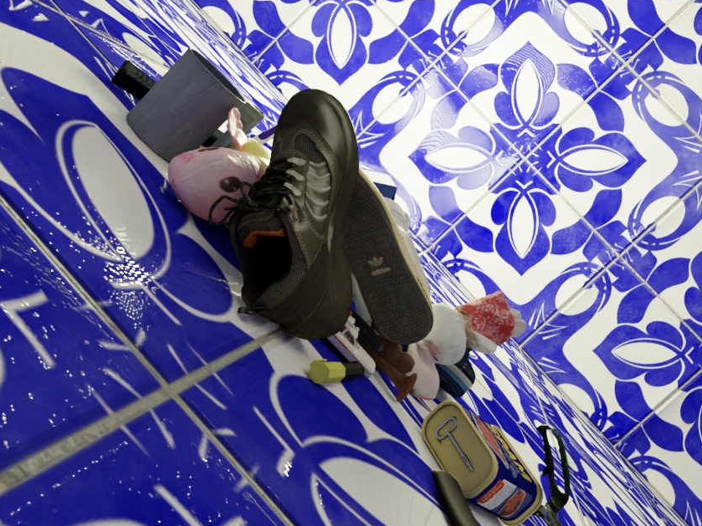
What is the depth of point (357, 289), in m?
0.946
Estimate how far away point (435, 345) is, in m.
1.078
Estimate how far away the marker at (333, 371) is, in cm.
71.2
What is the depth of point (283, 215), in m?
0.638
